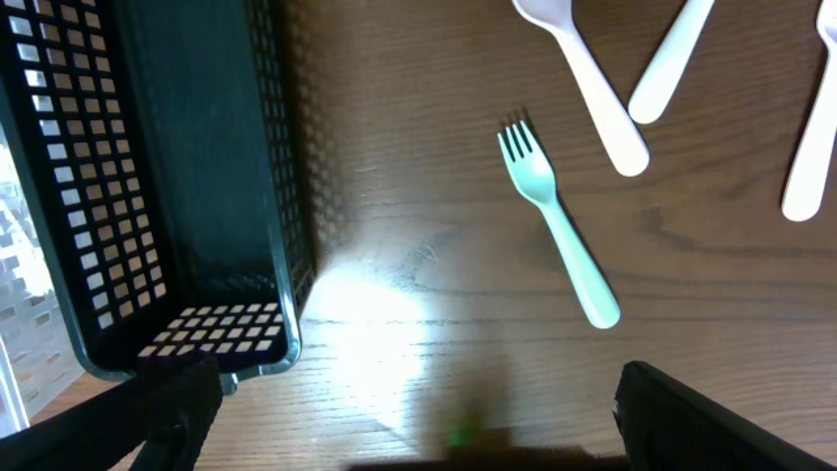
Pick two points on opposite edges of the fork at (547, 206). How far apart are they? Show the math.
Physical span ≈ 15.7 cm
Edges: (508, 127), (608, 327)
Span in pixels = sqrt((608 - 508)^2 + (327 - 127)^2) = 224 px
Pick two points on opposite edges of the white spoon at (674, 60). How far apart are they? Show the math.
Physical span ≈ 1.9 cm
Edges: (657, 52), (685, 66)
Span in pixels = sqrt((685 - 657)^2 + (66 - 52)^2) = 31 px
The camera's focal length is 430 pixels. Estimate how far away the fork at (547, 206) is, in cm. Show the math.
Depth = focal length * physical span / span in pixels = 430 * 15.7 / 224 = 30.1 cm
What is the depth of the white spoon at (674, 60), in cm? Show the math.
Depth = focal length * physical span / span in pixels = 430 * 1.9 / 31 = 26.4 cm
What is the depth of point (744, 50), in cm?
25.6
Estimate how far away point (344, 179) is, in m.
0.29
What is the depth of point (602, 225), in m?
0.29
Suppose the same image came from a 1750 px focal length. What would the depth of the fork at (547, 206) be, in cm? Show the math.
Depth = focal length * physical span / span in pixels = 1750 * 15.7 / 224 = 122.7 cm
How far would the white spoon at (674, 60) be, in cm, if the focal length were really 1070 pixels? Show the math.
Depth = focal length * physical span / span in pixels = 1070 * 1.9 / 31 = 65.6 cm
